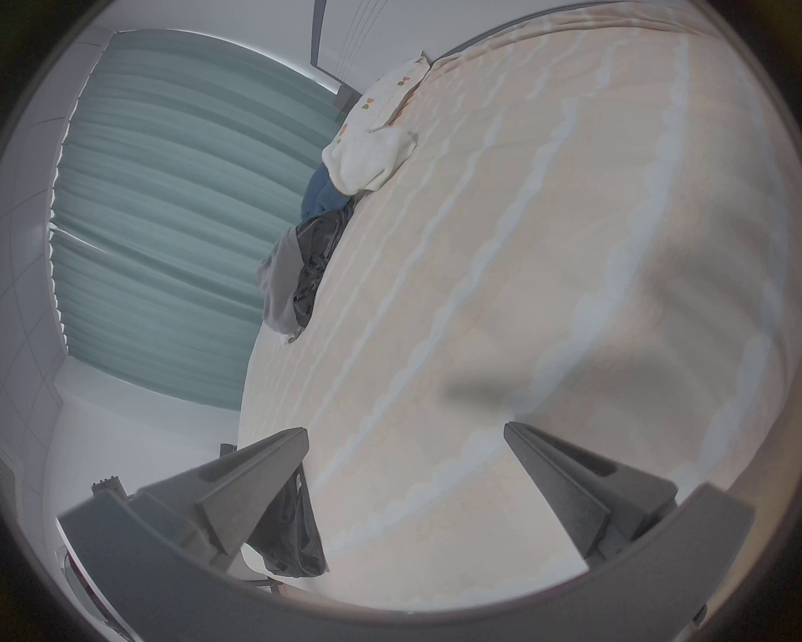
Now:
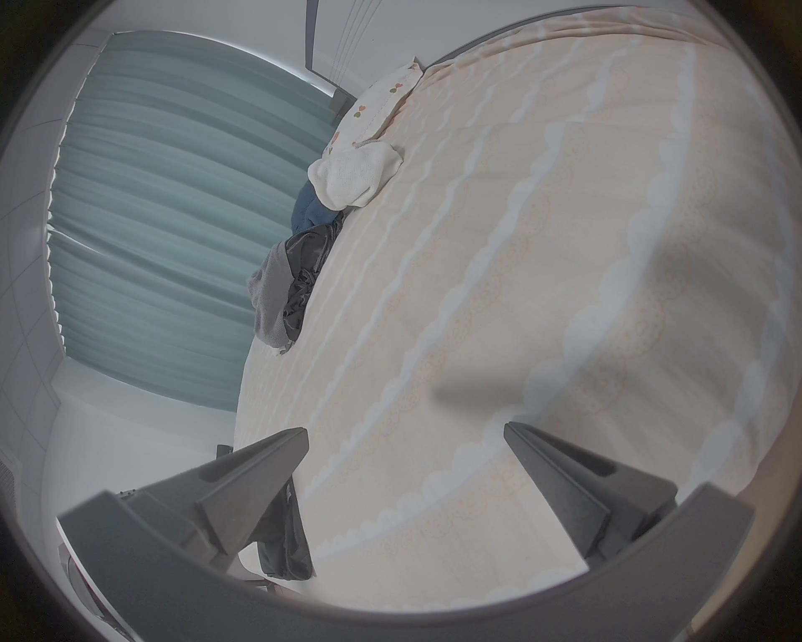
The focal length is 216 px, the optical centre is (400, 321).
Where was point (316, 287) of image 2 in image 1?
[327, 271]
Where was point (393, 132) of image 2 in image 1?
[403, 121]
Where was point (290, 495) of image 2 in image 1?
[300, 485]
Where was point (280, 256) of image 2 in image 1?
[290, 241]
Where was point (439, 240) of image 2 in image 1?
[465, 204]
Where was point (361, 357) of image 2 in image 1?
[383, 327]
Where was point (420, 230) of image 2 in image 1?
[442, 198]
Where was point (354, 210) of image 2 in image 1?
[366, 194]
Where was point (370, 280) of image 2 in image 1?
[390, 253]
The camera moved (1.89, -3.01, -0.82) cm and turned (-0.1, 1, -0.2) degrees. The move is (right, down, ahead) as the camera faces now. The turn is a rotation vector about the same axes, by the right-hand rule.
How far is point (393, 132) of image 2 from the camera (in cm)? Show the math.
Match in image 1: (403, 121)
Lens distortion: too large to triangulate
Depth by eye ~ 42.1 cm
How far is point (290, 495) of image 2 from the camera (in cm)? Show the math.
Match in image 1: (300, 485)
Lens distortion: too large to triangulate
Depth by eye ~ 24.6 cm
